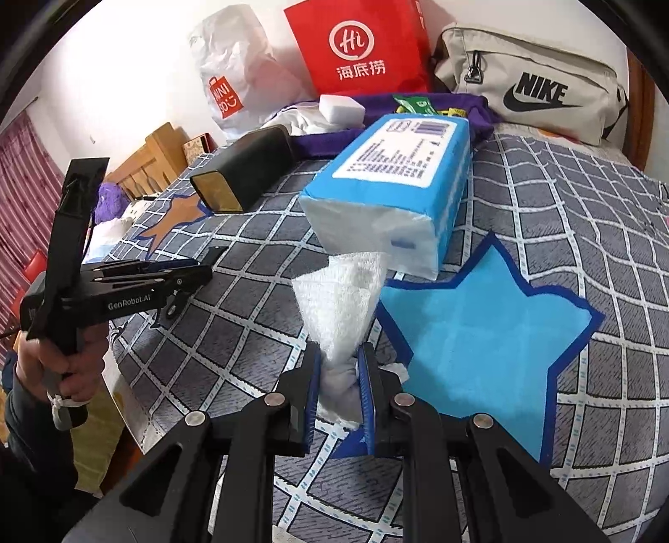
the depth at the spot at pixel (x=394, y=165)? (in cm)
It's about 15.0 cm away.
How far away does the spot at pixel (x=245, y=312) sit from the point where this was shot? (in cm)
That's 18.1 cm.
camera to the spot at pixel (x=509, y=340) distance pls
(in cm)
Its depth is about 11.1 cm.
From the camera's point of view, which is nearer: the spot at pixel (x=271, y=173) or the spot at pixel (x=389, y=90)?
The spot at pixel (x=271, y=173), by the look of it.
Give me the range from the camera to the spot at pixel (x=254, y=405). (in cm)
Estimated at 7.0 cm.
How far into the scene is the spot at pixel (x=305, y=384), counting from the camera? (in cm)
The depth is 8.4 cm.
